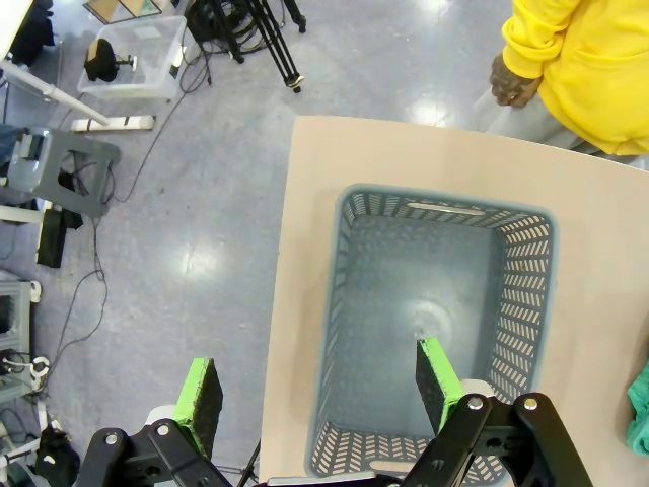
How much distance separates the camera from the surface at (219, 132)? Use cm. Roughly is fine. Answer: 142cm
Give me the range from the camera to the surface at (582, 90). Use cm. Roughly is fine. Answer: 43cm
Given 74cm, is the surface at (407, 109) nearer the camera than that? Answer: No
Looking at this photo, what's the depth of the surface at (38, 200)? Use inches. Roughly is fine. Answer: 61in
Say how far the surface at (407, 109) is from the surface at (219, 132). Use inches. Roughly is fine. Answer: 30in
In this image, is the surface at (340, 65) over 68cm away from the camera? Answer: Yes
